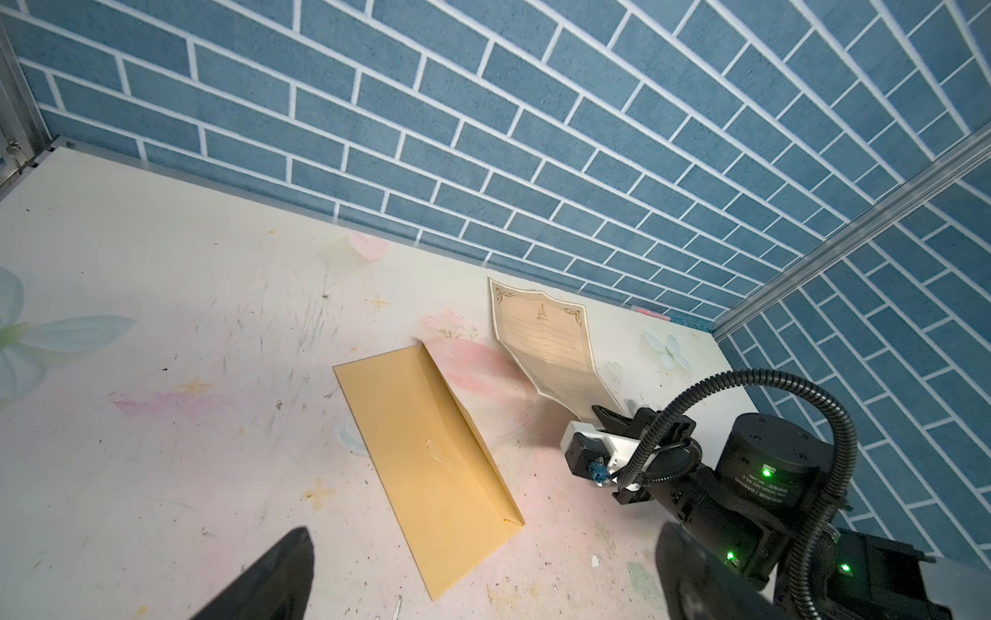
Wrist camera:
**Question:** How far should you strafe to line up with the envelope at x=456, y=511?
**Answer:** left 22 mm

**Question:** How far away along the pointing direction is the envelope at x=456, y=511 from the gripper fingertips?
**Answer:** about 170 mm

